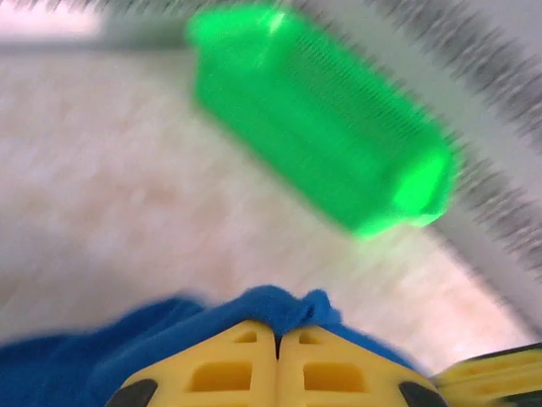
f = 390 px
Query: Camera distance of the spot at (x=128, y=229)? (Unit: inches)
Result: Around 14.1 inches
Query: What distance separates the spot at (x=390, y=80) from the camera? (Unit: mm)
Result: Around 618 millimeters
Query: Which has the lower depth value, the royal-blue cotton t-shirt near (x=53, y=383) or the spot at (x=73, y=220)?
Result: The royal-blue cotton t-shirt near (x=53, y=383)
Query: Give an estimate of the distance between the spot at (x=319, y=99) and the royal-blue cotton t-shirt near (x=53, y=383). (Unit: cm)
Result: Around 54.3 centimeters
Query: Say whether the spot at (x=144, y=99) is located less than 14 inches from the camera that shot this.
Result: No
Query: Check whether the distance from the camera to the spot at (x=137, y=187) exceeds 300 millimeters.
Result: Yes
